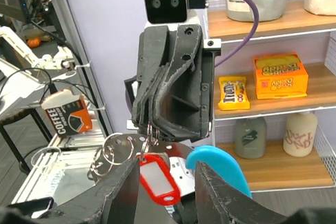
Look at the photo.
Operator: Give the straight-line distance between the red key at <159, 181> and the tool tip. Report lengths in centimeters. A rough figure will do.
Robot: 4
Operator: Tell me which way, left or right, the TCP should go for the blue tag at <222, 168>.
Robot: right
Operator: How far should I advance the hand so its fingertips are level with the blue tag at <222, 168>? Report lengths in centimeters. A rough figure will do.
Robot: 2
